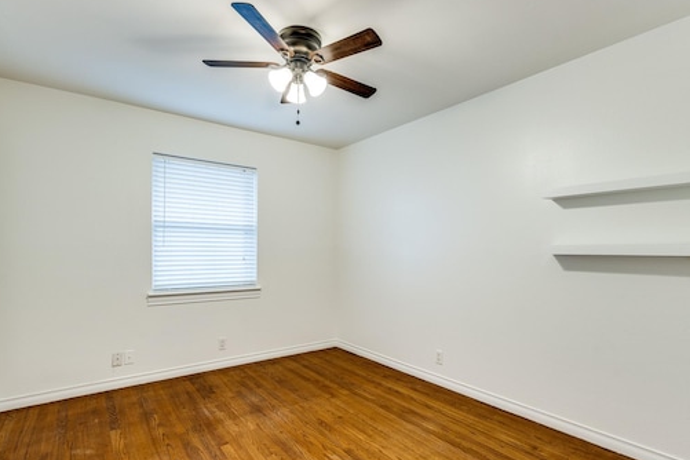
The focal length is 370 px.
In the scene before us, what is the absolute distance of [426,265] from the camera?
3510mm

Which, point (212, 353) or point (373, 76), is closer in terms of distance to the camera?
point (373, 76)

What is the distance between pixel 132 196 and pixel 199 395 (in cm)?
186

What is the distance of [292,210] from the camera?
14.4ft

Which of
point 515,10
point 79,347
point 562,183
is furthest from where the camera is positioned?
point 79,347

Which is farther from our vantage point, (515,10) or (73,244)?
(73,244)

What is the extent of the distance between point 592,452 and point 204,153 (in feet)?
13.0

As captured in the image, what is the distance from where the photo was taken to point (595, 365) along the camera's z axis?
232cm

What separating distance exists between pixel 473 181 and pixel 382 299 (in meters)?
1.60

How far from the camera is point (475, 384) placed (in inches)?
118

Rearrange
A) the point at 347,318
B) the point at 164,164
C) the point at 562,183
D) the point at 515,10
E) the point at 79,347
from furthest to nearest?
1. the point at 347,318
2. the point at 164,164
3. the point at 79,347
4. the point at 562,183
5. the point at 515,10

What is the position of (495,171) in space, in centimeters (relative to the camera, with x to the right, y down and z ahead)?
(121, -46, 300)

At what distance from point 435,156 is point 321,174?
1623mm

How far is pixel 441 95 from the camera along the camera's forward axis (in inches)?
123

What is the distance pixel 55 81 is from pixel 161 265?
1.65 meters

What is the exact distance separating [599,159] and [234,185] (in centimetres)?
325

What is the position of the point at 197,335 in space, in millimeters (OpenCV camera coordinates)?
(-1468, 1058, 3637)

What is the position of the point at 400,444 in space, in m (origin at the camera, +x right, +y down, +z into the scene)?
(0.36, 1.38, 2.30)

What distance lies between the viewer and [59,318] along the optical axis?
9.80 ft

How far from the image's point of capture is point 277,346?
4161 mm

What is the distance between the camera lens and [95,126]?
323 cm

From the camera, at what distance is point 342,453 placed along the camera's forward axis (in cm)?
218

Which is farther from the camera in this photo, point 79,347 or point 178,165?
point 178,165
